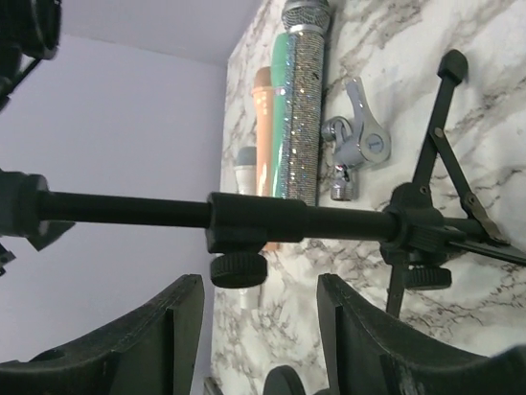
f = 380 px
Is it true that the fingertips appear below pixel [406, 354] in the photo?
No.
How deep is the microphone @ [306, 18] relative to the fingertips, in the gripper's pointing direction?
Roughly 0.327 metres.
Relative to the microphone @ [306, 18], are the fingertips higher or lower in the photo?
In the photo, the fingertips appear lower than the microphone @ [306, 18].
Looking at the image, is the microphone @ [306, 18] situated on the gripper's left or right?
Hmm, right.
